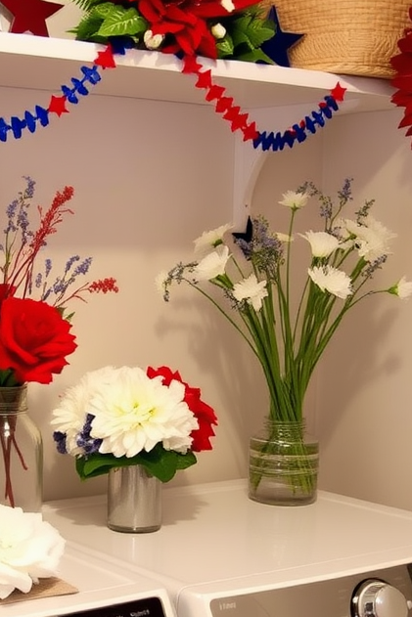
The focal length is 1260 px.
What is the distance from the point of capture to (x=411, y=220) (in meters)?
2.28

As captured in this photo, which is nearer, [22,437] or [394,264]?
[22,437]

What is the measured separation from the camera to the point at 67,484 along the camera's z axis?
2.13 meters

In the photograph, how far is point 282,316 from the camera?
2235 mm

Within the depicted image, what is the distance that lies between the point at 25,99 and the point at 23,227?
253 millimetres

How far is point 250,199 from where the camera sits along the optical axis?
7.69 feet

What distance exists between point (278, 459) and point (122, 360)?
0.33 meters

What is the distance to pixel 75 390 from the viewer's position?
6.17 feet

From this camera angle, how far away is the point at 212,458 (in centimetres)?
235

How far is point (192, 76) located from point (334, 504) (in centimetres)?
74

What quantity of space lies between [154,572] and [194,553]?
12 cm

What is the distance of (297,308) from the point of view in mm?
2410

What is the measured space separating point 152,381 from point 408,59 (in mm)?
672

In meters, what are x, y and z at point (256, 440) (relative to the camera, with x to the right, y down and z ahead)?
(0.09, 0.22, 2.13)

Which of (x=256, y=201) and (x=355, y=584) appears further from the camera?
(x=256, y=201)

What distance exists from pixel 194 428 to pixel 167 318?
445 millimetres

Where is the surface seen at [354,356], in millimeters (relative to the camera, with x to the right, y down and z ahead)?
(280, 92, 2404)

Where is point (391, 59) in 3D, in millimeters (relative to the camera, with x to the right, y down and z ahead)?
(294, -393, 2094)

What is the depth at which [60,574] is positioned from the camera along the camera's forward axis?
1.56 m

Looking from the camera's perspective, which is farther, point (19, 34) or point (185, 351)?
point (185, 351)

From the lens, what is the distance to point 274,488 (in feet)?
6.90
